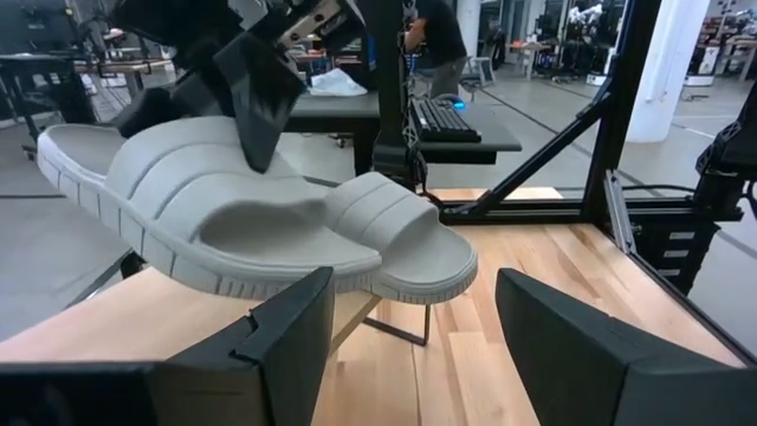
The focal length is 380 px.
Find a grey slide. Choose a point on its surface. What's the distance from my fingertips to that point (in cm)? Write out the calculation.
Where the fingertips would meet: at (417, 283), depth: about 11.0 cm
Grey slide: at (234, 228), depth: about 20.3 cm
Forward = object depth - fingertip depth = 20.3 - 11.0 = 9.3 cm
Right of the fingertips: about -8.8 cm
Down from the fingertips: about -1.3 cm
Total distance = sqrt(forward^2 + right^2 + down^2) = sqrt(9.3^2 + (-8.8)^2 + (-1.3)^2) = 12.9 cm
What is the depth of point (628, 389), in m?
0.058
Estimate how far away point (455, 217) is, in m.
0.725
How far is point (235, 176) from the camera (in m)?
0.211
